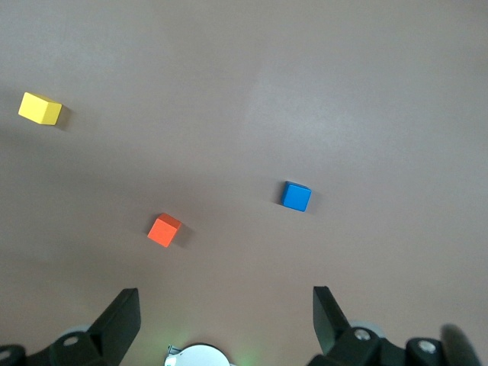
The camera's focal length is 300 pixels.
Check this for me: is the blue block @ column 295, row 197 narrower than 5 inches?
Yep.
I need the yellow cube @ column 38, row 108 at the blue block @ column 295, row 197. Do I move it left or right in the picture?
Right.
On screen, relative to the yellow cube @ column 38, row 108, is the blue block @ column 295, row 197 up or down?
Down.
